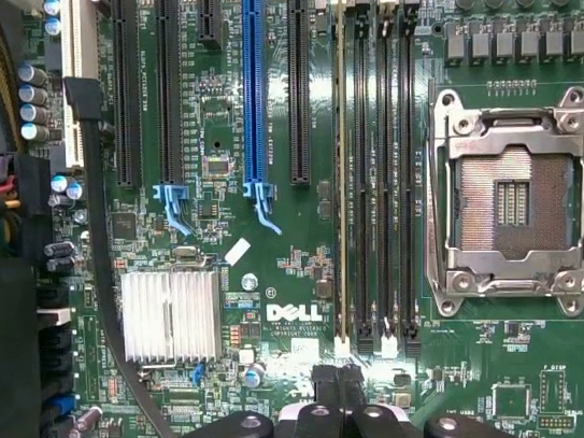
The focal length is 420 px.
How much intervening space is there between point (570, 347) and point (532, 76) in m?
0.124

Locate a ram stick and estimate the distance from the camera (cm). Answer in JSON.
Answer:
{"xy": [340, 169], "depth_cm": 19.4}

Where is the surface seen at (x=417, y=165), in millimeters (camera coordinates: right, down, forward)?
(57, -24, 192)

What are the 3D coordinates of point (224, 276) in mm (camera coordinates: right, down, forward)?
(-32, 27, 203)

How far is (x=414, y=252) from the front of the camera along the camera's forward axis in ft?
0.629

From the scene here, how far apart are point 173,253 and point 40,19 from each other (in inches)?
5.15

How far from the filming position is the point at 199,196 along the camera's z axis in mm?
204

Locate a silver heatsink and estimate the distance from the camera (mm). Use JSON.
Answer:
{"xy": [170, 315], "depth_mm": 196}

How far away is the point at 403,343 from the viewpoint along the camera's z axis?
18.9 cm

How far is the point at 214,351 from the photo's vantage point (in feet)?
0.639

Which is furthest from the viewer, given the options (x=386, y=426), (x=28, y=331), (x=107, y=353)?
(x=107, y=353)

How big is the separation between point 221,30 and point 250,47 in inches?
0.77

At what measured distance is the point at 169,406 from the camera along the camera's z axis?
0.206m

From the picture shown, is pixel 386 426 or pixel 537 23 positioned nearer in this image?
pixel 386 426

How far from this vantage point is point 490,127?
185 mm

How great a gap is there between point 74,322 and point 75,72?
11.9 centimetres

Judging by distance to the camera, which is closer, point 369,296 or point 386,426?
point 386,426

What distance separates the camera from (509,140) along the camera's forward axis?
7.22 inches

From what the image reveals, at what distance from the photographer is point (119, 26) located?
201 millimetres
